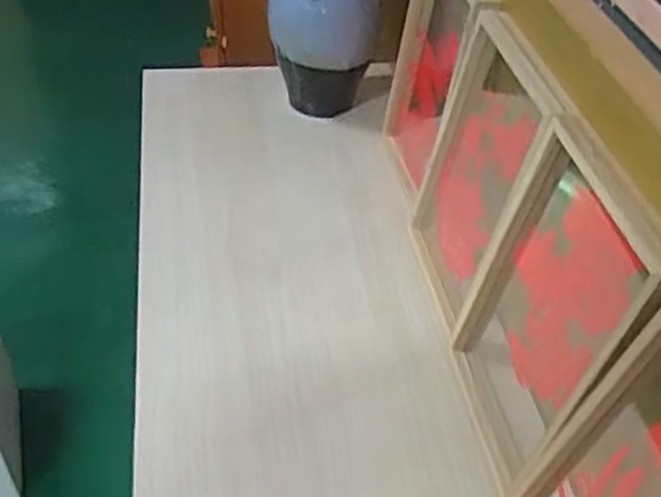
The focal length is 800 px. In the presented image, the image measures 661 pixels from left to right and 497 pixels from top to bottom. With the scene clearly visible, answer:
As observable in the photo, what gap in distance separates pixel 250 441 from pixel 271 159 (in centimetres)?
57.9

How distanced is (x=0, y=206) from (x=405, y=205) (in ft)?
6.08

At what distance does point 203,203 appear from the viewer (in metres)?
1.17

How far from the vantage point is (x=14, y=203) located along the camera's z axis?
98.06 inches

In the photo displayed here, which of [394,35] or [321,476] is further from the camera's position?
[394,35]

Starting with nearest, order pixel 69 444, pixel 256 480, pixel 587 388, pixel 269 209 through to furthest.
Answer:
1. pixel 587 388
2. pixel 256 480
3. pixel 269 209
4. pixel 69 444

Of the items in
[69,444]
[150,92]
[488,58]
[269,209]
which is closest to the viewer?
[488,58]

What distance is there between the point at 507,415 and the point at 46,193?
1981 millimetres

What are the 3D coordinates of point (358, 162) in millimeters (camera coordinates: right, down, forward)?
(41, -129, 1192)

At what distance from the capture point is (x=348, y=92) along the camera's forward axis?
1.18 m

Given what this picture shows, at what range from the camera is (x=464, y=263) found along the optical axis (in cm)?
89.6

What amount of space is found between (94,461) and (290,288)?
0.82 m

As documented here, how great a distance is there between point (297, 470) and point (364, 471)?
65 mm

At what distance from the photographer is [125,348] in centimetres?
190.5

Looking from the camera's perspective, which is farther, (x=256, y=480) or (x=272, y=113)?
(x=272, y=113)

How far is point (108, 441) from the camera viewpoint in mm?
1691

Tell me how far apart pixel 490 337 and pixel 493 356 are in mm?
22

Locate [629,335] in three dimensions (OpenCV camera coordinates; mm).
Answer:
(208, 61, 563)

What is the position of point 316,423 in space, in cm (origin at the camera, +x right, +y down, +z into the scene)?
(-1.4, 17.6, 79.6)

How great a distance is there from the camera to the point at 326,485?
0.76 meters

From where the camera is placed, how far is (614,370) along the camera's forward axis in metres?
0.58

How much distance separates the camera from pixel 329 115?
1.24 metres

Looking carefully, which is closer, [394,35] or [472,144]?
[472,144]
